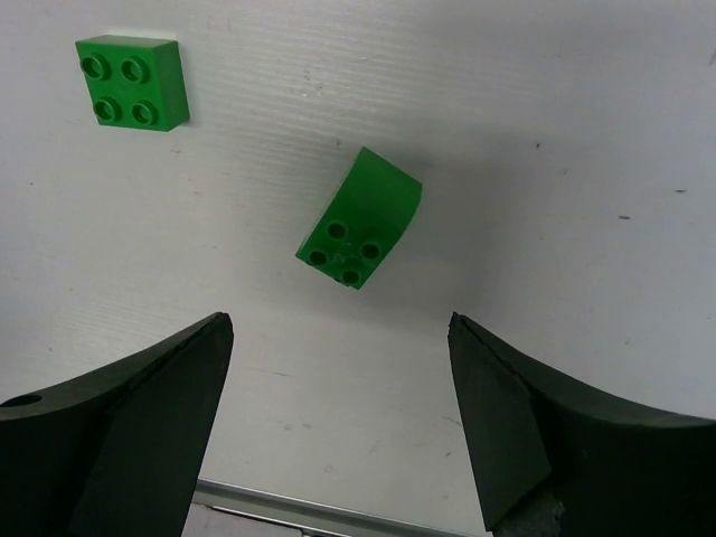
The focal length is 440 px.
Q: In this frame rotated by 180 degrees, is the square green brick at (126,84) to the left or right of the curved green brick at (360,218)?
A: Right.
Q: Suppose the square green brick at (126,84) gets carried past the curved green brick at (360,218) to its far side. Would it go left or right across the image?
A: Right.
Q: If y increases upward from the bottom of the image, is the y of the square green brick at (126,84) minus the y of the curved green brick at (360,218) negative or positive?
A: Positive.
